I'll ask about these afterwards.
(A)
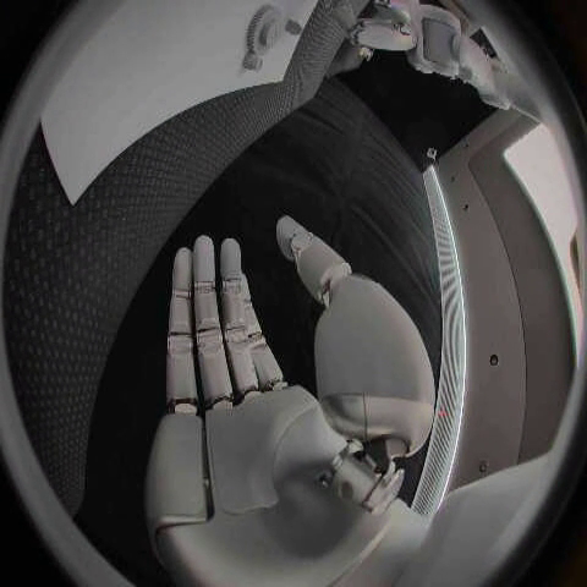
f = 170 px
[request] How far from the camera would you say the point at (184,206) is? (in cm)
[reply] About 21.4 centimetres
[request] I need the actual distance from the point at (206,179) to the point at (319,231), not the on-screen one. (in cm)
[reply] About 58.9 centimetres
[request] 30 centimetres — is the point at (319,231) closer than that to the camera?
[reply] No
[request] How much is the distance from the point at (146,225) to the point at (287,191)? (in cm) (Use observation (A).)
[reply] About 70.5 centimetres
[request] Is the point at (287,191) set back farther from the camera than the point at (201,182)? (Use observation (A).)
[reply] Yes
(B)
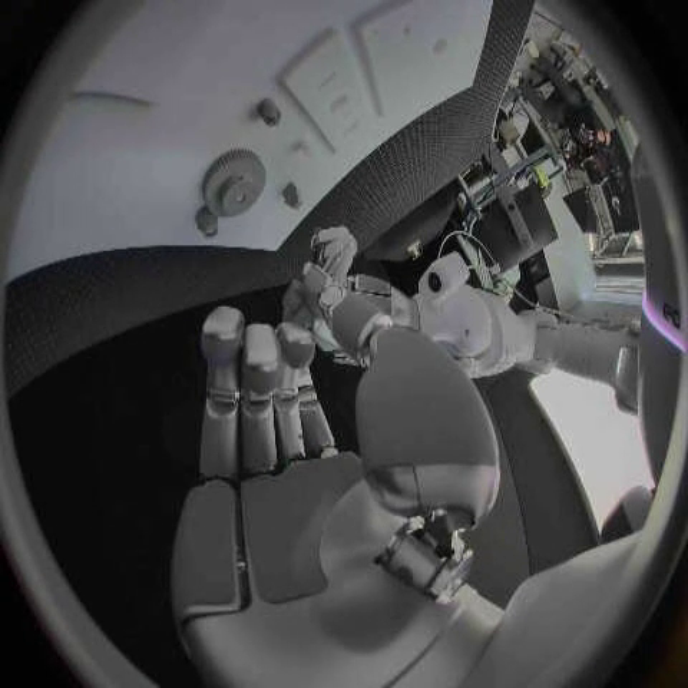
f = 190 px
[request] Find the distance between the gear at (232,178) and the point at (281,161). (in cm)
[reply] About 5.7 centimetres
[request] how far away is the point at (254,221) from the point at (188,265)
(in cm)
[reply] About 9.5 centimetres
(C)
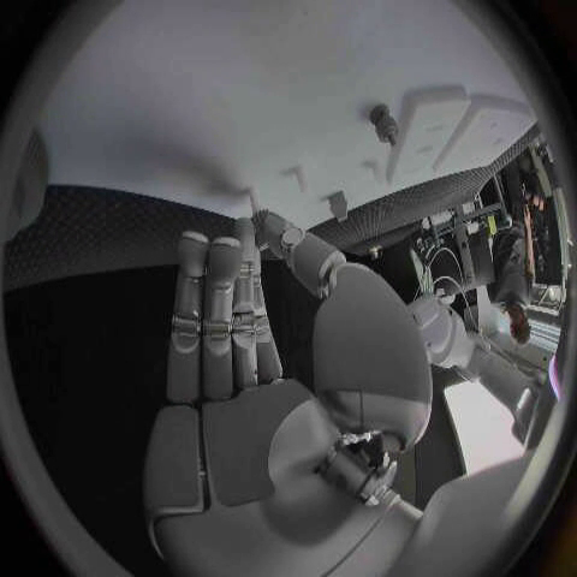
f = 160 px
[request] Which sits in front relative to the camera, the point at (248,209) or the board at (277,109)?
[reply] The board at (277,109)
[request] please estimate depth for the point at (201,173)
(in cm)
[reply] About 8.4 centimetres
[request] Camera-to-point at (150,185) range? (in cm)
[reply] About 7.1 centimetres
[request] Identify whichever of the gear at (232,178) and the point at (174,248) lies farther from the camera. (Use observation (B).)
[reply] The point at (174,248)
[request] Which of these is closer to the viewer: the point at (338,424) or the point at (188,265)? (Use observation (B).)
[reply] The point at (188,265)
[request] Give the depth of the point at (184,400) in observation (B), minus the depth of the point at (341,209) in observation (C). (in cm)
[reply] 28.4 centimetres
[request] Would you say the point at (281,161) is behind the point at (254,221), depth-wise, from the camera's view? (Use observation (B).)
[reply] No
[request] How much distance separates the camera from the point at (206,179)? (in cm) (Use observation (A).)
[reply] About 23.4 centimetres
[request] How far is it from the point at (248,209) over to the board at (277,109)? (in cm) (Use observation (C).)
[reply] About 9.2 centimetres
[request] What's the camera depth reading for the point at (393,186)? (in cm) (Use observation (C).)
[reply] About 17.5 centimetres
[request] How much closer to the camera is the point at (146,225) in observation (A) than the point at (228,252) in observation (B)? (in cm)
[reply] 8.0 centimetres
